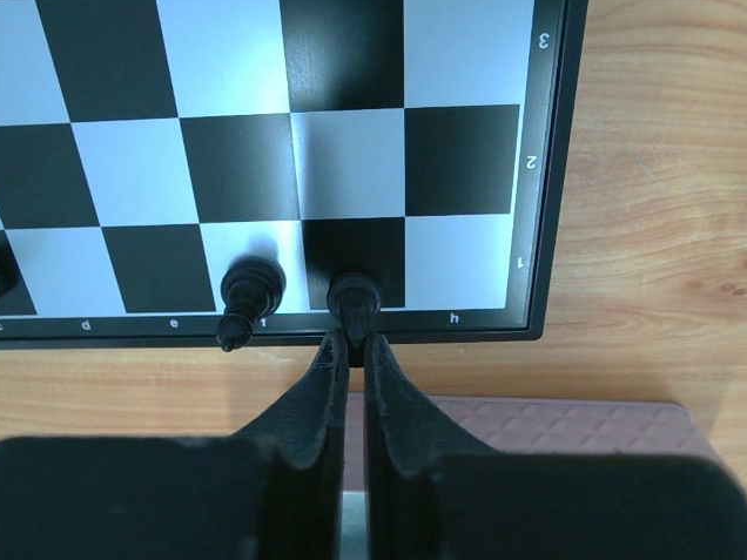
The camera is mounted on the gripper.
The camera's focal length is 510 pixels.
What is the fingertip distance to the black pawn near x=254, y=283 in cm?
About 3.8 centimetres from the black pawn near x=254, y=283.
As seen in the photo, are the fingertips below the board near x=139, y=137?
Yes.
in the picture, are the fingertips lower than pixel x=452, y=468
No.
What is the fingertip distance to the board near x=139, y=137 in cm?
About 8.6 centimetres from the board near x=139, y=137.
